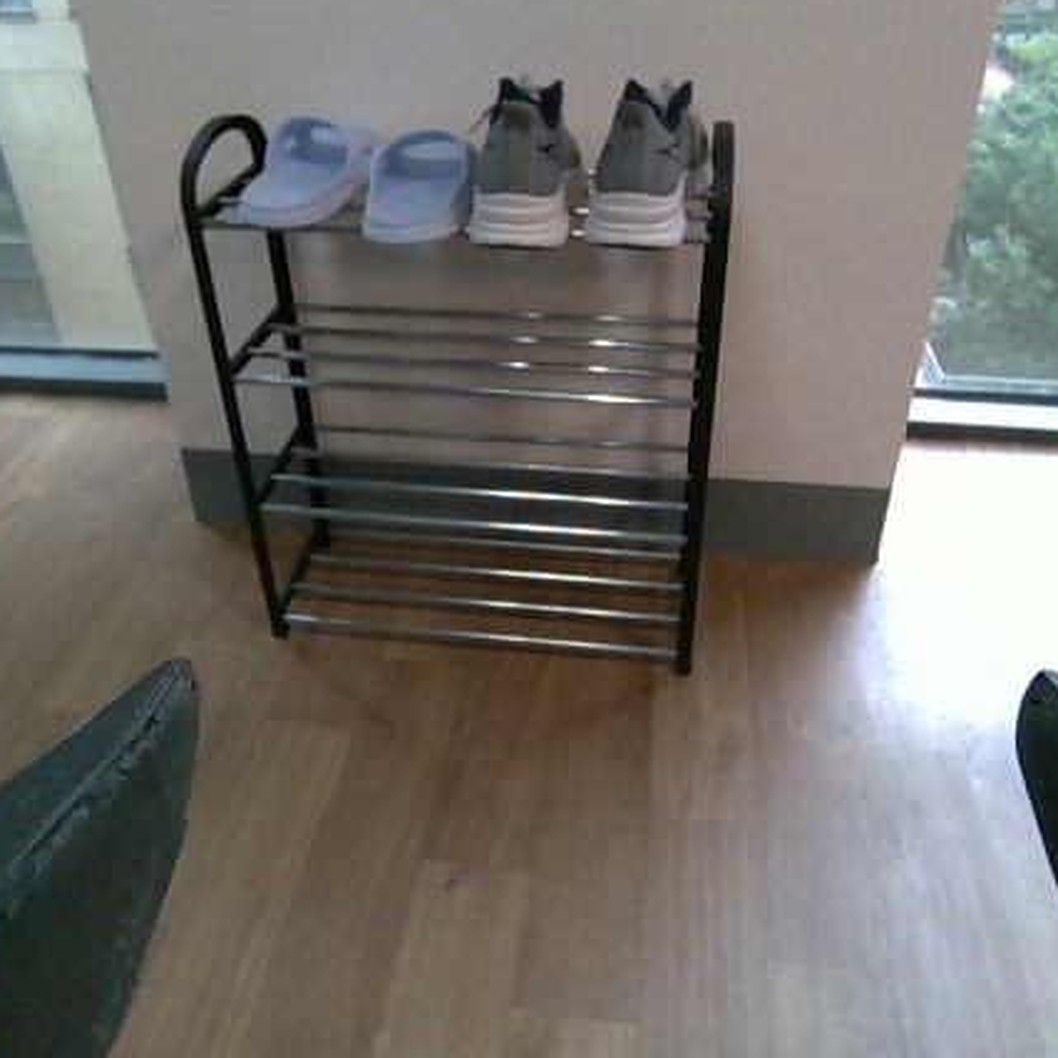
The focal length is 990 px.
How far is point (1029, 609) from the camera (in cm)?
126.6
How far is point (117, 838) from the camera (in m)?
0.082
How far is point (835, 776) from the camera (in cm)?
104.9
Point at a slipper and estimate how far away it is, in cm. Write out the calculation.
Pixel: (420, 177)
Edges: (371, 181), (470, 195)
Size in the image = sqrt((470 - 371)**2 + (195 - 181)**2) = 100 px
True size ~ 9.3 cm
Distance from the camera = focal length * true size / size in the image = 990 * 9.3 / 100 = 92.1 cm
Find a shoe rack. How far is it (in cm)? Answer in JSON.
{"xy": [542, 535], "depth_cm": 130.2}
